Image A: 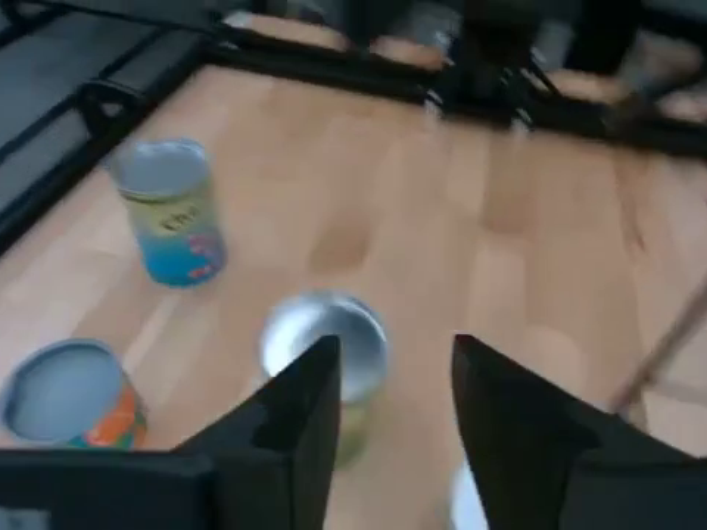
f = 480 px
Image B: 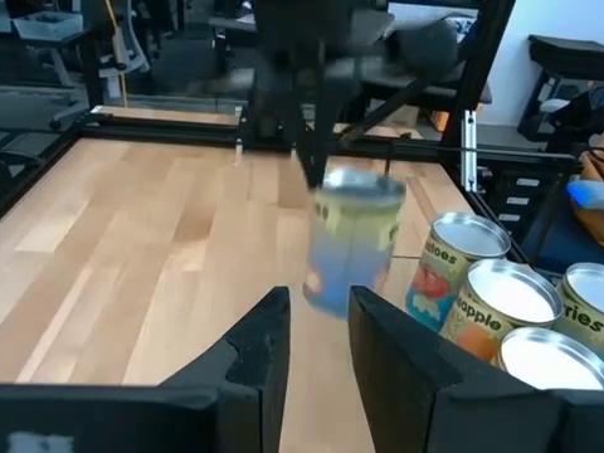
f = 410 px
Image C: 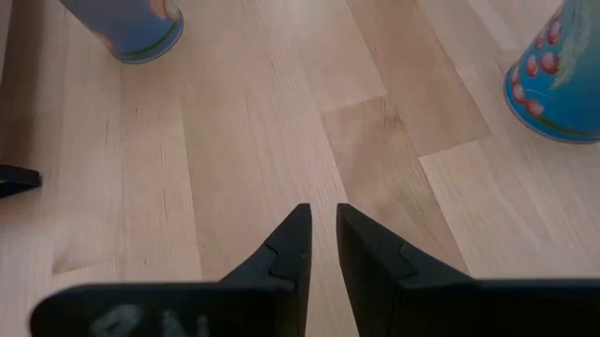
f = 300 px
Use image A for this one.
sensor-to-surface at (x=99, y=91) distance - 0.519 m
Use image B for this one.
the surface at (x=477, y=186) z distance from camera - 0.852 m
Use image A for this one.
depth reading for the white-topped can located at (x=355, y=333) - 0.247 m
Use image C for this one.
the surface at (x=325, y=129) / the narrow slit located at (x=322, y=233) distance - 0.067 m
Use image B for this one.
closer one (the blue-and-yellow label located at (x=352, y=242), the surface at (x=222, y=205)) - The blue-and-yellow label located at (x=352, y=242)
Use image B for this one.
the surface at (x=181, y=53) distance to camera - 0.259 m
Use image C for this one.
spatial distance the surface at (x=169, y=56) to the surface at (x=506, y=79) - 0.243 m
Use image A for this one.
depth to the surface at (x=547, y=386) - 0.078 m
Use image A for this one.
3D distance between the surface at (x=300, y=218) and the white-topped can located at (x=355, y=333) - 0.222 m
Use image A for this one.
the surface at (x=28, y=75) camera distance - 2.178 m
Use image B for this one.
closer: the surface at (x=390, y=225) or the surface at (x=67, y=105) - The surface at (x=390, y=225)
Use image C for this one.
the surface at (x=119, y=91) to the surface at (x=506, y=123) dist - 0.273 m
